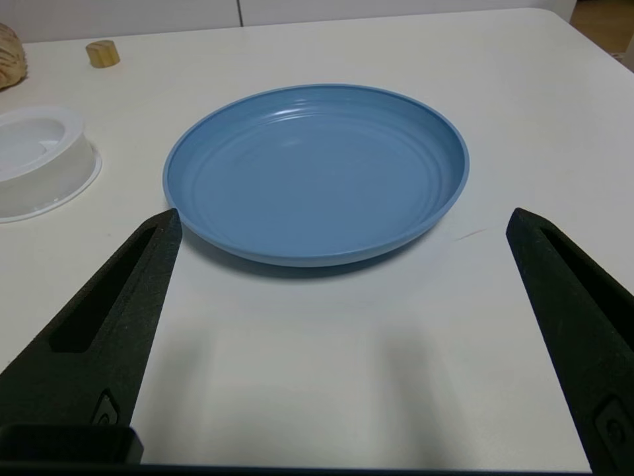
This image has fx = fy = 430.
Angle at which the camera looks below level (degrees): 44
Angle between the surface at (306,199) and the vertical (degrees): 89
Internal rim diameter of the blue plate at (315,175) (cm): 19
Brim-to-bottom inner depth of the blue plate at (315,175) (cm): 2
